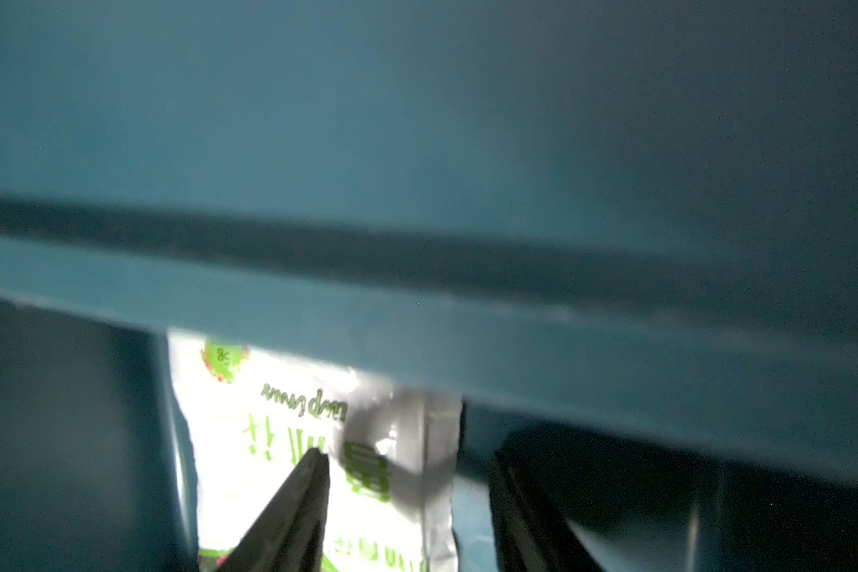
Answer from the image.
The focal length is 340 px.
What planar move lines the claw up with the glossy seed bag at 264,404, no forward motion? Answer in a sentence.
In its own frame, the gripper should go toward the glossy seed bag at 264,404 by 0.043m left and 0.005m up.

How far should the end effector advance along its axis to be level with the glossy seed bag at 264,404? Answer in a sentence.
Depth-wise, along the approach, the glossy seed bag at 264,404 lies in front of the fingers by 0.016m.

